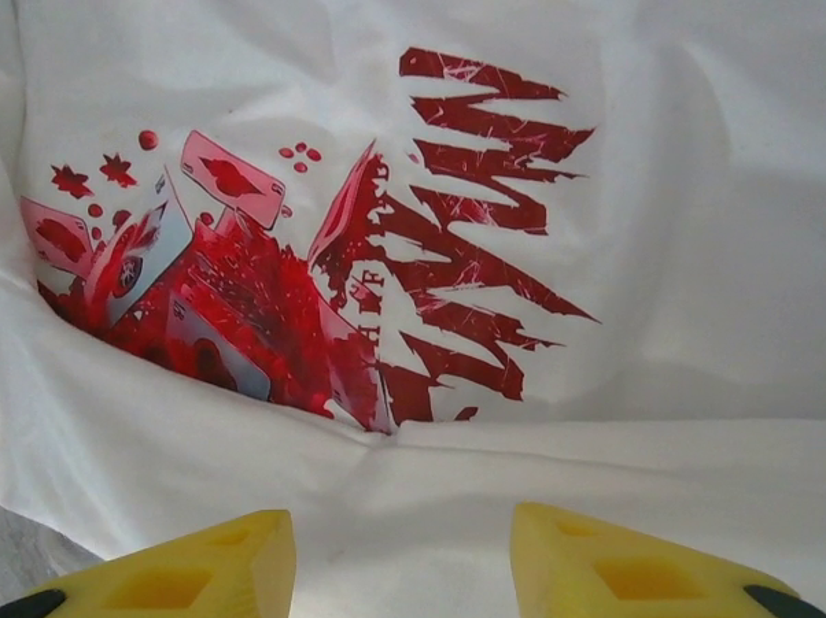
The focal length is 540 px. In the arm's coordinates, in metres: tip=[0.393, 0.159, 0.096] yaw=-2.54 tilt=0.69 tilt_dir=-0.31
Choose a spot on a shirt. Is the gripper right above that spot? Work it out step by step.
Shirt: pixel (670, 206)
Where the gripper would land: (515, 463)
Error right in the image ≈ 0.046 m
Error up in the image ≈ 0.073 m
Image right, in the arm's axes = (cos(yaw), sin(yaw)) = (cos(-2.54), sin(-2.54)) = (-0.824, -0.566)
Image up, in the arm's axes = (-sin(yaw), cos(yaw)) = (0.566, -0.824)
Move = error right · image right + error up · image up = 0.046 · (-0.824, -0.566) + 0.073 · (0.566, -0.824) = (0.003, -0.086) m
New position = tip + move = (0.393, 0.159) + (0.003, -0.086) = (0.396, 0.073) m
Length of the move = √(0.003² + (-0.086)²) = 0.086 m
Lined up (within 0.02 m)? 0.086 ≥ 0.02, so no
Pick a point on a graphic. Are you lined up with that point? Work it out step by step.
Graphic: pixel (272, 287)
Where the gripper would land: (515, 463)
Error right in the image ≈ -0.091 m
Error up in the image ≈ 0.062 m
Image right, in the arm's axes = (cos(yaw), sin(yaw)) = (cos(-2.54), sin(-2.54)) = (-0.824, -0.566)
Image up, in the arm's axes = (-sin(yaw), cos(yaw)) = (0.566, -0.824)
Move = error right · image right + error up · image up = -0.091 · (-0.824, -0.566) + 0.062 · (0.566, -0.824) = (0.110, 0.000) m
New position = tip + move = (0.393, 0.159) + (0.110, 0.000) = (0.503, 0.159) m
Length of the move = √(0.110² + 0.000²) = 0.110 m
Lined up (within 0.02 m)? 0.110 ≥ 0.02, so no
